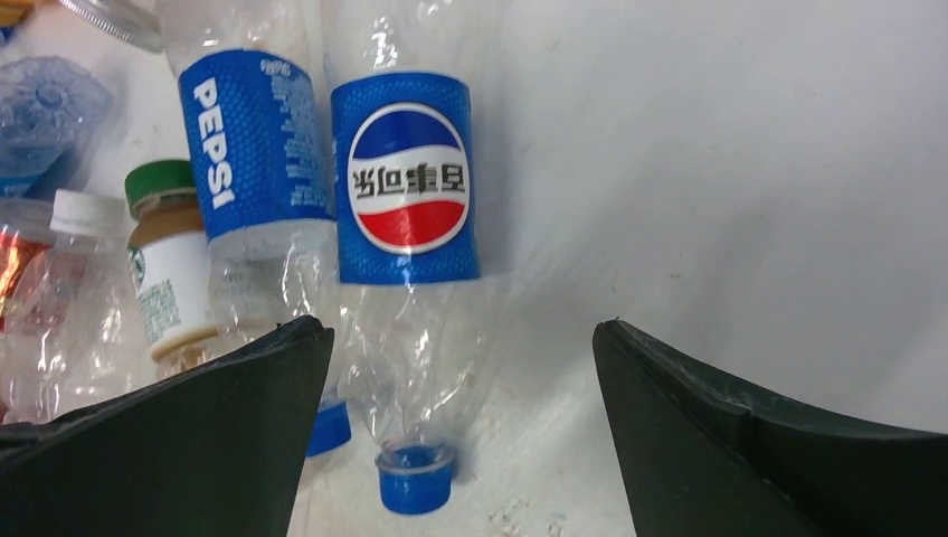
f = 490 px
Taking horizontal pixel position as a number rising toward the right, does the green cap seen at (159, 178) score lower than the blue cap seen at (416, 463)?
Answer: Yes.
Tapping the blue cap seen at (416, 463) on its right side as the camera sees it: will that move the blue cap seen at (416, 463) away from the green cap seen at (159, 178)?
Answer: No.
